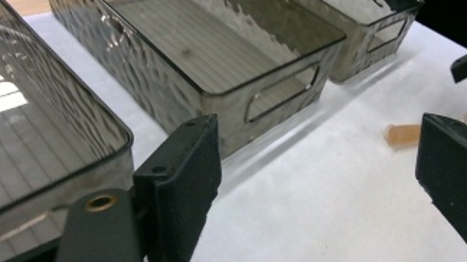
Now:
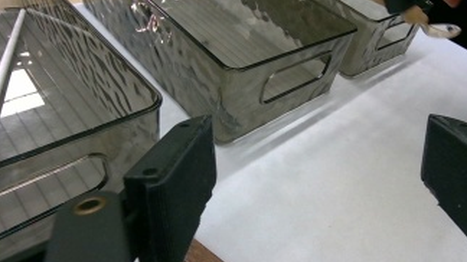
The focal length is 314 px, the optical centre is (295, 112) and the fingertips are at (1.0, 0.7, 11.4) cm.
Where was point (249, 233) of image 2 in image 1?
out of view
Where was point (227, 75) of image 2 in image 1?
[206, 101]
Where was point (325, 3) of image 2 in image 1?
[311, 8]
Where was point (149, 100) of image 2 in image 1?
[119, 137]
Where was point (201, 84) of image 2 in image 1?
[180, 106]
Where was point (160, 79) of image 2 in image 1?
[138, 97]
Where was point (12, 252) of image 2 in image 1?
out of view
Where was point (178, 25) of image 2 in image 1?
[151, 43]
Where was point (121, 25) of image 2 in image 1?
[93, 38]
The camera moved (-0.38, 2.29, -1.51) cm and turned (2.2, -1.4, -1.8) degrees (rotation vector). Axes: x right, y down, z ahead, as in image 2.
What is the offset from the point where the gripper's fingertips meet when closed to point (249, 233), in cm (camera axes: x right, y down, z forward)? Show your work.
Match in image 1: out of view, so can't triangulate
Depth ≈ 20.4 cm
Right of the camera = (x - centre x) · depth / focal length = (249 - 295) · 20.4 / 314 = -3.0 cm
Down from the camera = (y - centre y) · depth / focal length = (233 - 112) · 20.4 / 314 = 7.9 cm
From the fingertips = (right, down, depth) - fingertips = (-3.0, 7.9, 20.4) - (1.0, 0.7, 11.4) = (-4.0, 7.2, 9.0) cm
Would the fingertips close on that exact spot? no
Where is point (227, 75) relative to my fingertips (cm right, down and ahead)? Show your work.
Match in image 1: (206, 101)
Lens distortion: small
Corrected for the turn = (206, 101) rotated by (-2.2, 1.4, 1.8) degrees = (214, 110)
Parallax in y = 110 - 75 = 35 px
Pixels from centre = 110 - 112 = -2 px
Depth = (focal length · move down - pixels from centre · move ahead) / parallax = (314 · 2.29 - (-2) · (-1.51)) / 35 = (719.06 - 3.02) / 35 = 716.04 / 35 = 20.5 cm
Right of the camera = (x - centre x) · depth / focal length = (227 - 295) · 20.5 / 314 = -4.4 cm
Down from the camera = (y - centre y) · depth / focal length = (75 - 112) · 20.5 / 314 = -2.4 cm
From the fingertips = (right, down, depth) - fingertips = (-4.4, -2.4, 20.5) - (1.0, 0.7, 11.4) = (-5.4, -3.1, 9.1) cm
Would the fingertips close on that exact spot? no
